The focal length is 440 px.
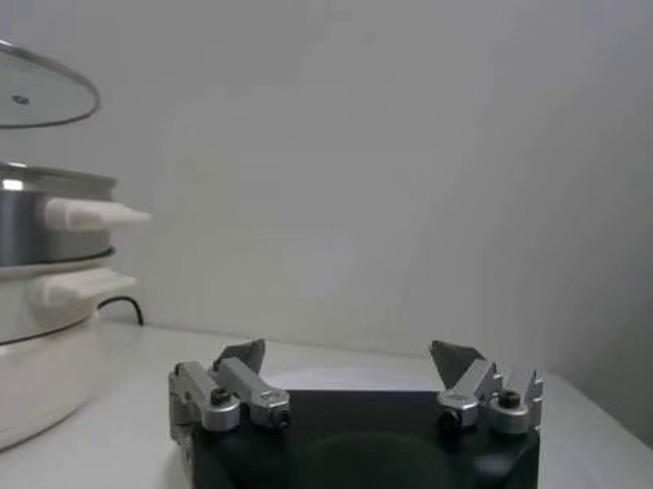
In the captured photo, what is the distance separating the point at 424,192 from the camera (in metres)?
0.66

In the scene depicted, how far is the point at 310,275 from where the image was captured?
678 mm

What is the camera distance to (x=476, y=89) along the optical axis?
64.4cm

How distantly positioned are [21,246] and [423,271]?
51.4cm

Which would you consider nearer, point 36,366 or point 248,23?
point 36,366

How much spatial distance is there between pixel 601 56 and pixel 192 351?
724 millimetres

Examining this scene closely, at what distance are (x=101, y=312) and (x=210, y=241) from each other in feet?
0.71

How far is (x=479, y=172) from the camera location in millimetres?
653

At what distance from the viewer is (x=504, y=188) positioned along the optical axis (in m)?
0.65

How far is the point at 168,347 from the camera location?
0.61 meters

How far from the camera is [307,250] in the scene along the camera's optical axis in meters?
0.68

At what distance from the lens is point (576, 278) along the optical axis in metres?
0.66

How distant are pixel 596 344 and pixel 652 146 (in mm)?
308

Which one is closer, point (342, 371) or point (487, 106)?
point (342, 371)

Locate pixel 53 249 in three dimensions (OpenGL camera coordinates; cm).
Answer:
(-21.2, -0.4, -33.8)

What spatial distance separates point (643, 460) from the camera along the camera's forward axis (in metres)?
0.42

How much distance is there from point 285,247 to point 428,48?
368 millimetres

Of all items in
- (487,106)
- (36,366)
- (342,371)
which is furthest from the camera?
(487,106)

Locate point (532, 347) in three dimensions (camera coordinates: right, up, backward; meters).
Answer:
(0.319, -0.160, -0.669)

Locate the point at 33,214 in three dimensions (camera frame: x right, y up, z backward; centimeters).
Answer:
(-21.7, 2.2, -32.1)

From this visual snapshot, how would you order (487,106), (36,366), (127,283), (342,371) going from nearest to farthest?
(36,366), (127,283), (342,371), (487,106)

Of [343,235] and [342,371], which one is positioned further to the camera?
[343,235]

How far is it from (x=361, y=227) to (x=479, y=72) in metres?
0.29
